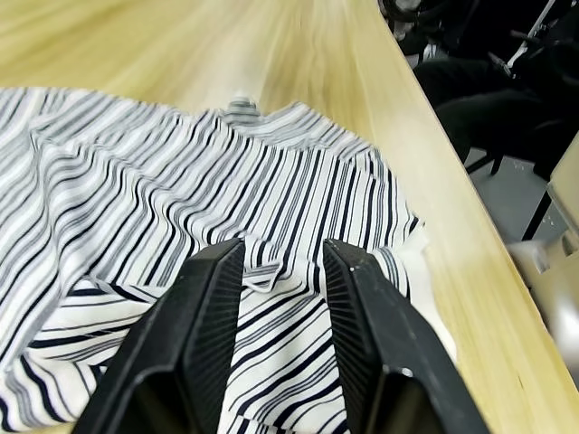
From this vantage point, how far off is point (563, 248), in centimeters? ~19.3 cm
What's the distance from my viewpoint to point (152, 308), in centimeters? ~6.1 cm
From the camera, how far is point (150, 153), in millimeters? ~238 mm
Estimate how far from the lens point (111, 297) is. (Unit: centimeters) ~15.4 cm
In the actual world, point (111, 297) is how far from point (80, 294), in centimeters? ~1.6 cm
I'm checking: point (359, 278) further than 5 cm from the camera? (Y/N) Y
